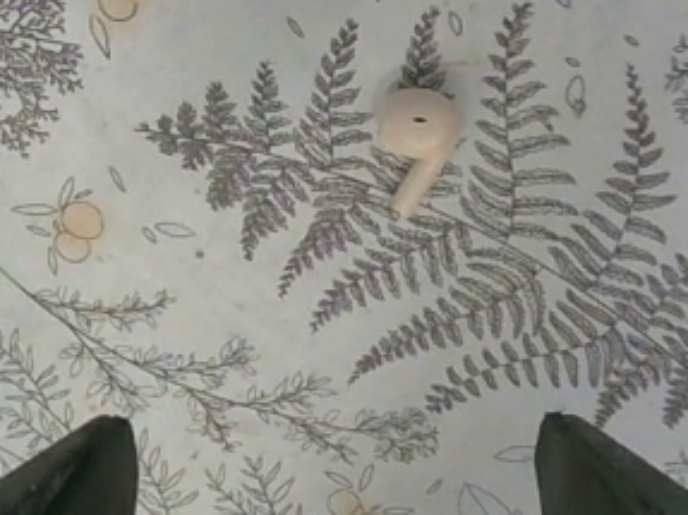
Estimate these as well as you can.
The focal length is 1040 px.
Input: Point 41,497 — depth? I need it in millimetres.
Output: Approximately 105 mm
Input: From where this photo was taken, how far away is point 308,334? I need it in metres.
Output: Approximately 0.262 m
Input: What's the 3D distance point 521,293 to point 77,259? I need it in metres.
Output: Approximately 0.109 m
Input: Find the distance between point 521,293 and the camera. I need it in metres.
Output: Approximately 0.257 m
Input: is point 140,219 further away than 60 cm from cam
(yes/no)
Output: No
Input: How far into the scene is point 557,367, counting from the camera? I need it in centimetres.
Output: Approximately 26.6 cm
